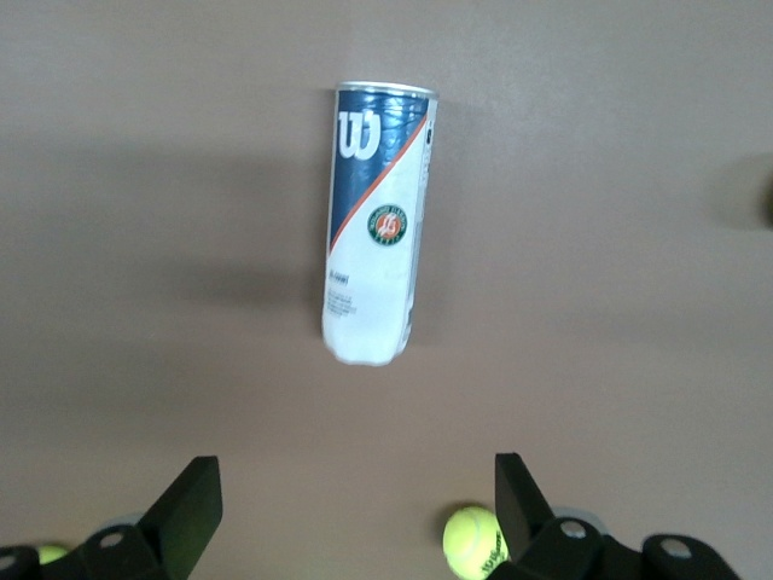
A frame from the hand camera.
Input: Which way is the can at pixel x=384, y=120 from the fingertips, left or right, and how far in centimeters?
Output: right: 0.9 centimetres
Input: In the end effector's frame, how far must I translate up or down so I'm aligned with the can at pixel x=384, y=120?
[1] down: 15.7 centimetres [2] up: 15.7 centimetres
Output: 2
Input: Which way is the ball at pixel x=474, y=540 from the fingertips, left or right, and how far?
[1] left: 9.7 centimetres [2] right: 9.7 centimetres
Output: 2
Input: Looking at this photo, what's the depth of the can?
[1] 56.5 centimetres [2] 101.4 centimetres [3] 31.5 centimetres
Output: 3
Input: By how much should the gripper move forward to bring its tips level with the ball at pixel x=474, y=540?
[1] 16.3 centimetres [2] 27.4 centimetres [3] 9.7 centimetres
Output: 2
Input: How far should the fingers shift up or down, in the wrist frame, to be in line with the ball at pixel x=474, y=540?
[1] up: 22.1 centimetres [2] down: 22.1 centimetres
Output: 2
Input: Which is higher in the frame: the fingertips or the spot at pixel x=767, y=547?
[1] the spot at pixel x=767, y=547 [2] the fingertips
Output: 2
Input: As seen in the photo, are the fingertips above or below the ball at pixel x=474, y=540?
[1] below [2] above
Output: 2
